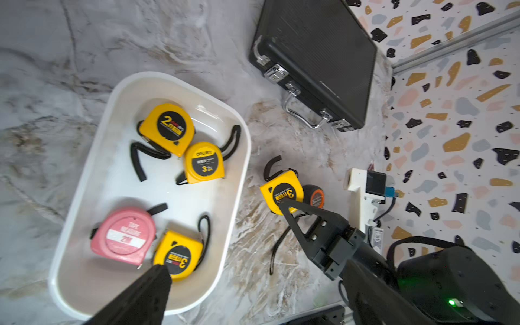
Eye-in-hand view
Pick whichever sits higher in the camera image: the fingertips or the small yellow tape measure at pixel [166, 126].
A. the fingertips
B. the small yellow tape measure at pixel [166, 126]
B

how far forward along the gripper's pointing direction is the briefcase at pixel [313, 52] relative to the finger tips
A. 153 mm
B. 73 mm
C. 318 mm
C

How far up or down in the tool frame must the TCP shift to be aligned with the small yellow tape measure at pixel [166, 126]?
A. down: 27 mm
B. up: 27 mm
B

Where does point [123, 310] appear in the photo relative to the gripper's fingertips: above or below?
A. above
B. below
B

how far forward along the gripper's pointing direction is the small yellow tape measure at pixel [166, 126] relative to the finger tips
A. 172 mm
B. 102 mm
A

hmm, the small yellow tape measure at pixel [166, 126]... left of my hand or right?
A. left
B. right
A

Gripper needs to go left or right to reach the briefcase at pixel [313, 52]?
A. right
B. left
A

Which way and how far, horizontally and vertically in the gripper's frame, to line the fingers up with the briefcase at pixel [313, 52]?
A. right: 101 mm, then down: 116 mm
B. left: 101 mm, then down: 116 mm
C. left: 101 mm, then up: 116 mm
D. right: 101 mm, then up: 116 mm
D

